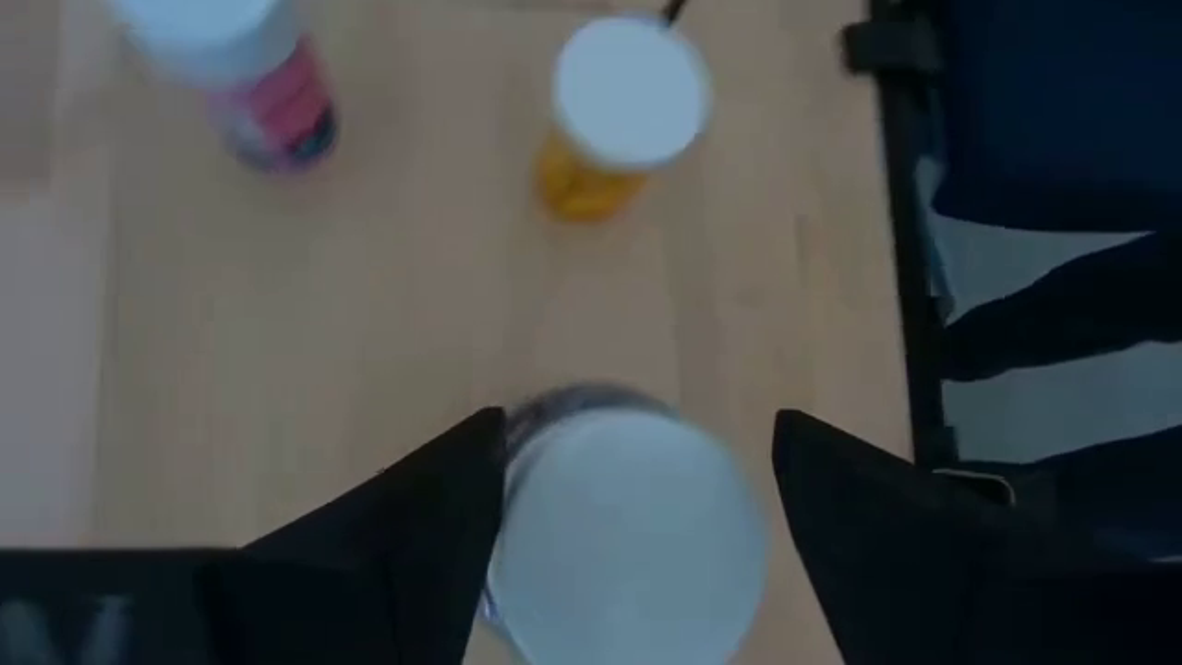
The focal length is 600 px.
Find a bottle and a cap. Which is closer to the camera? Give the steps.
Bottle: at (224, 45), depth: about 14.0 cm
Cap: at (630, 71), depth: about 17.0 cm
Depths: 14.0 < 17.0
Closer to the camera: bottle
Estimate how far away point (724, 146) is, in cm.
30.2
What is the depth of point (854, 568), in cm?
8.1
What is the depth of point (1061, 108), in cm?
71.4
